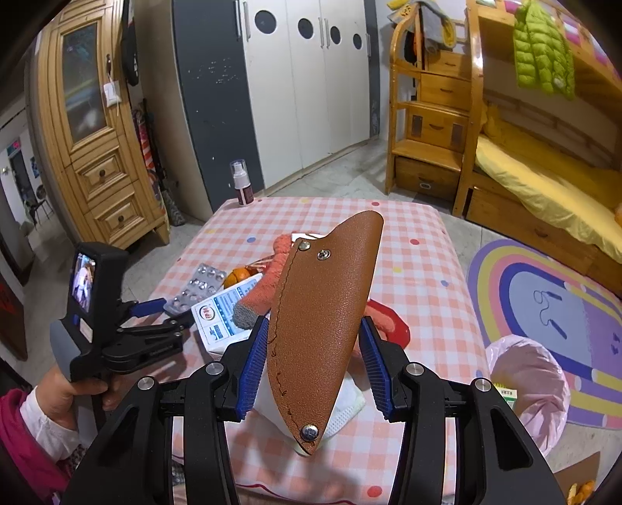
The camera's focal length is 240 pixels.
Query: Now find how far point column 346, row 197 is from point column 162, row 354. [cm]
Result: Around 133.4 cm.
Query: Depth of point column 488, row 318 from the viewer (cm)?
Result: Somewhere near 67.8 cm.
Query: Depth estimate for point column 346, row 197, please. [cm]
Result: The camera is 137.6 cm from point column 346, row 197.
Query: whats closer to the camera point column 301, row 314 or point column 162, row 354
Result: It looks like point column 301, row 314 is nearer.
